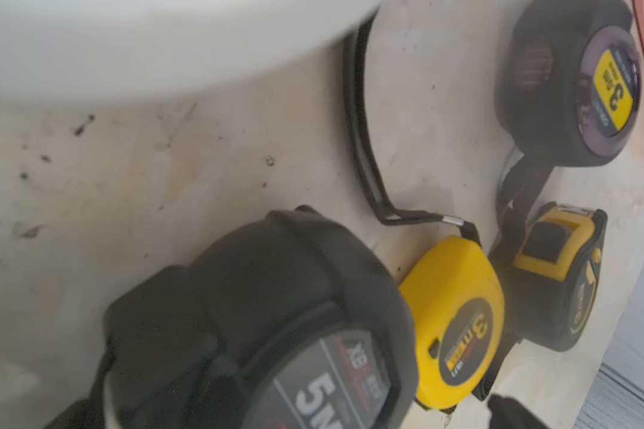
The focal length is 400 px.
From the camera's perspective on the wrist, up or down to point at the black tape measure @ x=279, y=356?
Up, in its own frame.

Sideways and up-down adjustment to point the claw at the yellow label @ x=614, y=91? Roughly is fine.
Adjust 12 cm to the right and 5 cm up.

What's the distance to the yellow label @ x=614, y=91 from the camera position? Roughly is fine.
The camera is 16 cm from the yellow label @ x=614, y=91.

